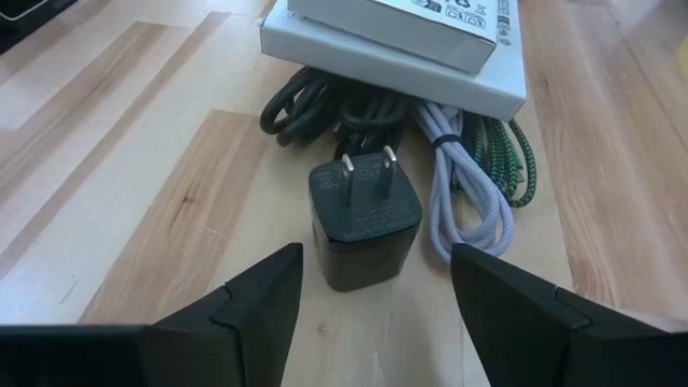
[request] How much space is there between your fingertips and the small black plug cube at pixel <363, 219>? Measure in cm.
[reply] My estimate: 1.3 cm.
